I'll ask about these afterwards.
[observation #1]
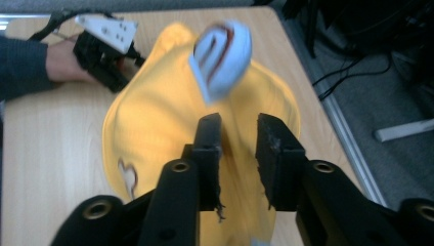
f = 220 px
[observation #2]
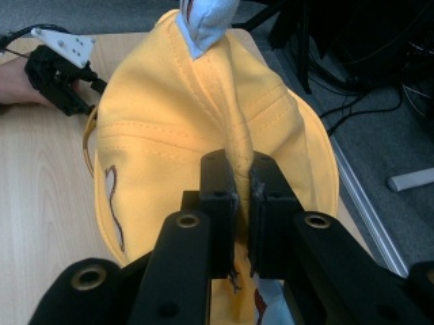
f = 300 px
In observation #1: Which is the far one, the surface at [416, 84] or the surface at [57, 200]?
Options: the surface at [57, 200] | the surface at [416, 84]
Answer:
the surface at [416, 84]
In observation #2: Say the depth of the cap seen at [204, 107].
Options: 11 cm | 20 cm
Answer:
11 cm
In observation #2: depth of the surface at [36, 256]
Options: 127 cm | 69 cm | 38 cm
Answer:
38 cm
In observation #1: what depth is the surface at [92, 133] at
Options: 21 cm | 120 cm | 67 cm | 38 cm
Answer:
38 cm
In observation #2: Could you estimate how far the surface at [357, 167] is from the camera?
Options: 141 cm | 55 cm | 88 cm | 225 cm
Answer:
141 cm
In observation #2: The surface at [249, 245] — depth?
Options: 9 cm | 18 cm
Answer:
9 cm
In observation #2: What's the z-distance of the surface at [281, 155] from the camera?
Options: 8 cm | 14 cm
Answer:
14 cm
